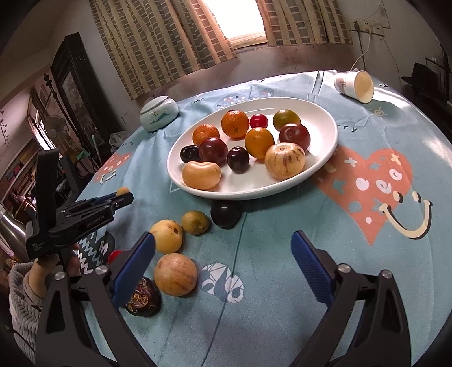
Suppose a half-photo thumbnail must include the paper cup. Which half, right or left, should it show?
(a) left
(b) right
(b) right
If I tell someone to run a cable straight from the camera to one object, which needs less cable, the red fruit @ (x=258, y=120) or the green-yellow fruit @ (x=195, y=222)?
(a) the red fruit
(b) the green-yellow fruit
(b) the green-yellow fruit
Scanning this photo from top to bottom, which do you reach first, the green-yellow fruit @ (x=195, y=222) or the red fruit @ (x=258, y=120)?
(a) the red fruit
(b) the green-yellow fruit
(a) the red fruit
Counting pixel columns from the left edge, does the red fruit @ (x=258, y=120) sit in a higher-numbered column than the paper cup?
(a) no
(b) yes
(a) no
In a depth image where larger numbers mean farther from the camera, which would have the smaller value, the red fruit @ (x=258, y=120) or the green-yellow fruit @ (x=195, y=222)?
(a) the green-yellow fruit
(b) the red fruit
(a) the green-yellow fruit
